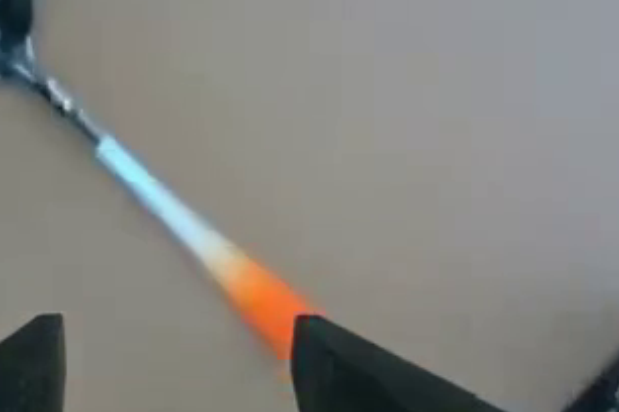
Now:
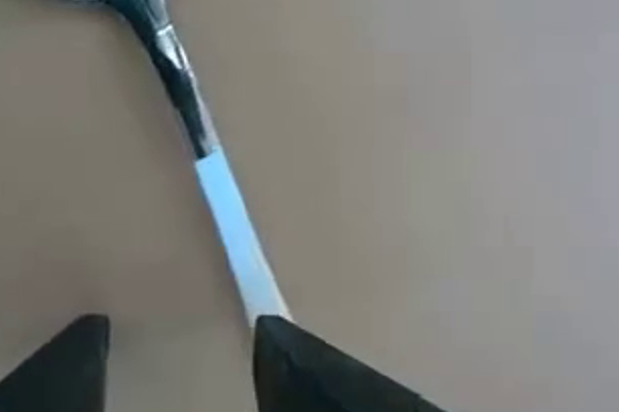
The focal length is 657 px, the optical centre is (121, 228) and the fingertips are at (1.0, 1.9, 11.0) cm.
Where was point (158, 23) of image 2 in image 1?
[44, 80]
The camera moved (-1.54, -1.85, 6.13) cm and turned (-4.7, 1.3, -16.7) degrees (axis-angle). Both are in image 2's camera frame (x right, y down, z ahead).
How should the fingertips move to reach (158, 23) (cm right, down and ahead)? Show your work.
Same point in image 1: (44, 80)
Lens distortion: small
Corrected for the turn = (44, 80) rotated by (4.7, -1.3, 16.7) degrees = (82, 4)
Parallax in x = 82 - 158 = -76 px
Pixels from centre = 82 - 121 = -39 px
Depth = (focal length · move right - pixels from centre · move ahead) / parallax = (657 · (-1.54) - (-39) · 6.13) / (-76) = (-1011.78 - (-239.07)) / (-76) = -772.71 / (-76) = 10.2 cm
Right of the camera = (x - centre x) · depth / focal length = (158 - 121) · 10.2 / 657 = 0.6 cm
Down from the camera = (y - centre y) · depth / focal length = (23 - 228) · 10.2 / 657 = -3.2 cm
Offset = (right, down, depth) - fingertips = (0.6, -3.2, 10.2) - (1.0, 1.9, 11.0) = (-0.4, -5.1, -0.8) cm
Between the fingers? no
